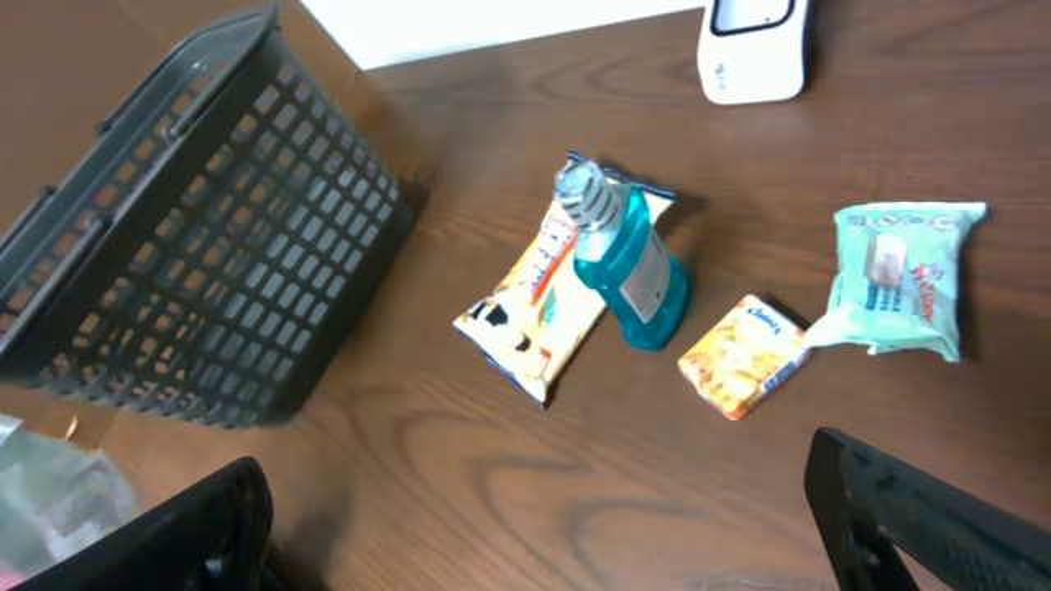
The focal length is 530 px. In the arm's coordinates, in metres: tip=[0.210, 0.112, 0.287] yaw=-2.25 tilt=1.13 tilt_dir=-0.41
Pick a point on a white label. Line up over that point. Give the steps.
White label: pixel (644, 288)
Spot straight below the gripper: below the picture
Offset right in the picture ~ -0.024 m
Offset up in the picture ~ 0.197 m
Picture right, in the arm's axes = (cos(yaw), sin(yaw)) = (cos(-2.25), sin(-2.25)) = (-0.628, -0.778)
Picture up, in the arm's axes = (-sin(yaw), cos(yaw)) = (0.778, -0.628)
Move = offset right * picture right + offset up * picture up = -0.024 * (-0.628, -0.778) + 0.197 * (0.778, -0.628) = (0.168, -0.105) m
New position = tip + move = (0.210, 0.112) + (0.168, -0.105) = (0.378, 0.007) m
Length of the move = sqrt(0.168**2 + (-0.105)**2) = 0.198 m
Lined up before moving (within 0.02 m)? 0.198 >= 0.02, so no
